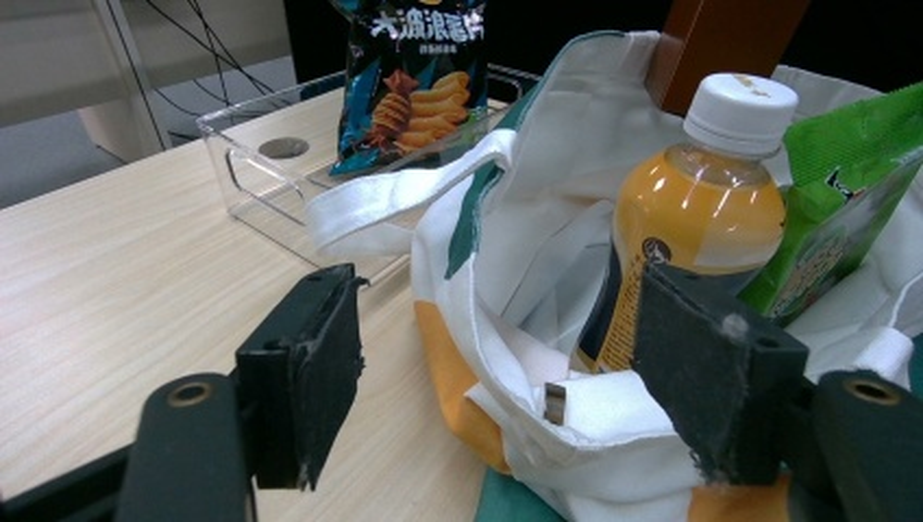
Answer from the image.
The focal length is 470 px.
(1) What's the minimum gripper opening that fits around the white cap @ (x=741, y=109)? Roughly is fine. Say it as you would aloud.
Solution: Three centimetres.
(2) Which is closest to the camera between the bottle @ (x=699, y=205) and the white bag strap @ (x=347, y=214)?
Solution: The bottle.
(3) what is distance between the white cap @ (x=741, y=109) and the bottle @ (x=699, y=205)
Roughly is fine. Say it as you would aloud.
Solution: Three centimetres.
